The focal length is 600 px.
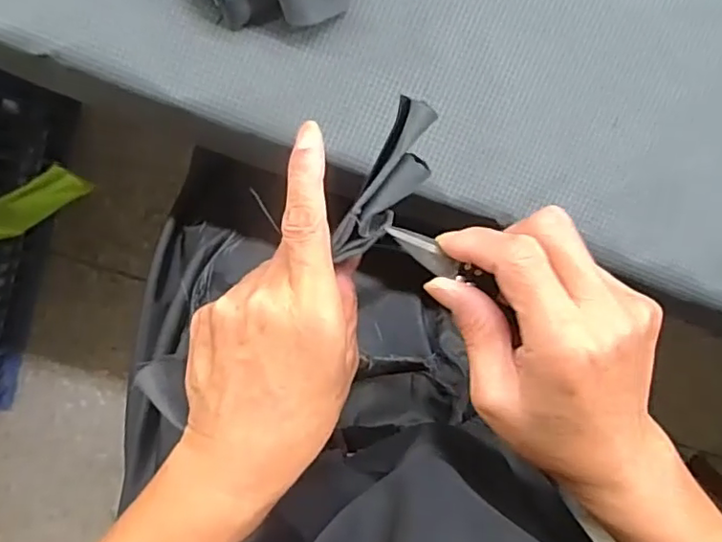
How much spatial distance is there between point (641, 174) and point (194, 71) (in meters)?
0.27

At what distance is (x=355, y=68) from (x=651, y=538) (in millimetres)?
276

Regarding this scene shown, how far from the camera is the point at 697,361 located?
1279 millimetres

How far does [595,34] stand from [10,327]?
115.4 centimetres

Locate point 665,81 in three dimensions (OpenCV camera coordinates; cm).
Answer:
(18.4, -11.4, 36.1)

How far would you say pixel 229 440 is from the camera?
0.785ft

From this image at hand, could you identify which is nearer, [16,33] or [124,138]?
[16,33]

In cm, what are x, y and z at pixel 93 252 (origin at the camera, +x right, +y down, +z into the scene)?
(-53.0, -3.6, 120.0)

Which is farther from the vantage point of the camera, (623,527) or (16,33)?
(16,33)

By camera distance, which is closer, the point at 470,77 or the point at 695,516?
the point at 695,516

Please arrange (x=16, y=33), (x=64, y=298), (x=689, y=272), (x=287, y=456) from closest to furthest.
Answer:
1. (x=287, y=456)
2. (x=16, y=33)
3. (x=689, y=272)
4. (x=64, y=298)

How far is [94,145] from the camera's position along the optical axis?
114.2 centimetres

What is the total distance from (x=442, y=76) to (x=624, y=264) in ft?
0.53

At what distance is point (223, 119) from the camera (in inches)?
13.65

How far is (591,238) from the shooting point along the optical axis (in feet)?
1.21

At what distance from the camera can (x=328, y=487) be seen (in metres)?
0.29

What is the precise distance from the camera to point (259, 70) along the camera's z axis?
34.2cm

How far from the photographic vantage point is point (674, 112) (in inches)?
14.28

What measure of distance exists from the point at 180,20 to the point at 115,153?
2.969 feet

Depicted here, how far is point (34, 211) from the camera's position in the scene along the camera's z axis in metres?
0.86

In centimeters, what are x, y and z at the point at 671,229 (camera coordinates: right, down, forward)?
(19.3, -2.6, 37.0)

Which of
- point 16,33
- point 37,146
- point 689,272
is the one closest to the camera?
point 16,33

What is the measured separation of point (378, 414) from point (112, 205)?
0.95 metres
